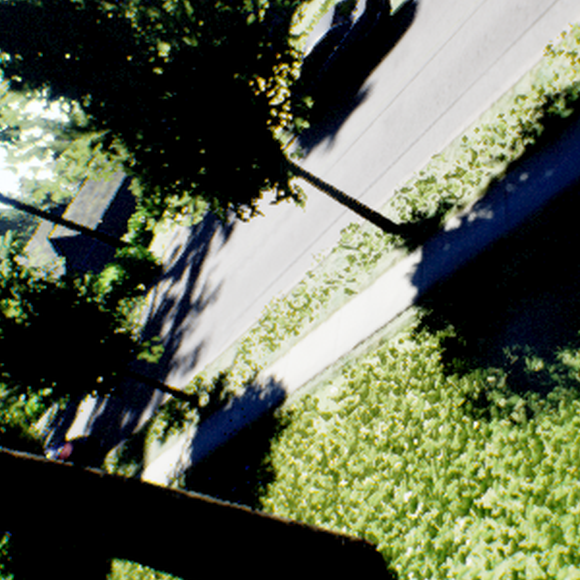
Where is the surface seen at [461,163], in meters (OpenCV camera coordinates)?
(2.75, -2.05, 9.50)

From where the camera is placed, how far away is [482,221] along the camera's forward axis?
26.7ft

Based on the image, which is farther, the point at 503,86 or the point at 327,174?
the point at 327,174

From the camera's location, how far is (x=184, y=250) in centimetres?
3071

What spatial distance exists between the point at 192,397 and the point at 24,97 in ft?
28.6

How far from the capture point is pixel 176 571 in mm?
5826

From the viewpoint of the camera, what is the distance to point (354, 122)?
16.3m

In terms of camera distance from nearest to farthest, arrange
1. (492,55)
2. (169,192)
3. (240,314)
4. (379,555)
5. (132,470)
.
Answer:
1. (379,555)
2. (169,192)
3. (492,55)
4. (240,314)
5. (132,470)

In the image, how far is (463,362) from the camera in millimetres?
7044

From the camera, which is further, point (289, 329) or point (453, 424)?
point (289, 329)

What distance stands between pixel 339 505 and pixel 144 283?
1119 inches

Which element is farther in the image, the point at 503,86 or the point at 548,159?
the point at 503,86

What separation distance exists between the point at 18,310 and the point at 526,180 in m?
11.1

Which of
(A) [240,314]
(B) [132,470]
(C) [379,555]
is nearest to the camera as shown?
(C) [379,555]

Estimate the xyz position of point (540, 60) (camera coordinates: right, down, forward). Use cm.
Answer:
(380, -351, 869)

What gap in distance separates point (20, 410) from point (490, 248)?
56.5 ft

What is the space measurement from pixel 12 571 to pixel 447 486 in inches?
575

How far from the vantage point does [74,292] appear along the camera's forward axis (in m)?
14.6

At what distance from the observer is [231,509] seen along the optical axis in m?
6.04

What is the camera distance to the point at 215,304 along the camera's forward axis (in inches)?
793

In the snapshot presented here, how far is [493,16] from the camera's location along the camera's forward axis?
11.3 meters

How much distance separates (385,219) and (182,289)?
661 inches

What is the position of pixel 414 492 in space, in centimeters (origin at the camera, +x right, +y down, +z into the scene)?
(134, 211, 651)
